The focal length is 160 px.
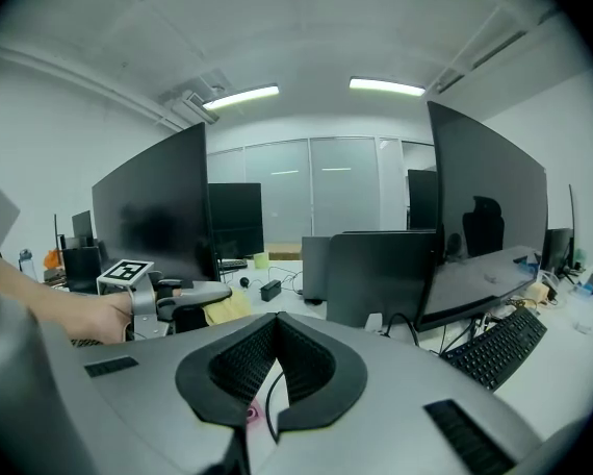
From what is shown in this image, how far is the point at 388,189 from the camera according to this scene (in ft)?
8.16

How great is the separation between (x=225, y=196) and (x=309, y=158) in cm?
222.6

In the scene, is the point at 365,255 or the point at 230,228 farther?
the point at 230,228

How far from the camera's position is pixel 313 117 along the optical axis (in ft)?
7.80

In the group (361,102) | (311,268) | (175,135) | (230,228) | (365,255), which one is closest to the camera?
(175,135)

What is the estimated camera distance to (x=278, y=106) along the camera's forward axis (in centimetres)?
237.7

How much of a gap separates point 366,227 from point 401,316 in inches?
98.17

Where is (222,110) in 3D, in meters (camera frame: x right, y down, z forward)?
(-1.460, -2.575, 2.443)

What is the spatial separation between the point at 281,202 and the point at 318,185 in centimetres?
70.2

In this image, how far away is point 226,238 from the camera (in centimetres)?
72.7

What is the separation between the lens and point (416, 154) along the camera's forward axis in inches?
92.82

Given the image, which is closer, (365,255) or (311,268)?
(365,255)

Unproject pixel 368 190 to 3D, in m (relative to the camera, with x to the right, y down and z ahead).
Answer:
(1.240, -0.797, 2.518)

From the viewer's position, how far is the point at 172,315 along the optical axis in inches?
6.35

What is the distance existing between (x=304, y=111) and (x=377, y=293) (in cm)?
311.8

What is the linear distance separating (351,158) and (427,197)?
232.3 cm

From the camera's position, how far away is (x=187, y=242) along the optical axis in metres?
0.24

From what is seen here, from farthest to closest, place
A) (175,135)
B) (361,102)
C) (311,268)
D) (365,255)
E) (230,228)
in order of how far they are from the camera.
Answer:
(361,102) > (230,228) > (311,268) > (365,255) > (175,135)

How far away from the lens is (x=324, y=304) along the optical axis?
0.51 metres

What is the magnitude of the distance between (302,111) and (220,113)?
1676 millimetres

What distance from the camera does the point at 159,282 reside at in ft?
0.55

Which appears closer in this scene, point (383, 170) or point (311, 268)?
point (311, 268)

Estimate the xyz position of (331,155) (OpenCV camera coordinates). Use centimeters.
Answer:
(61.0, -138.3, 247.9)
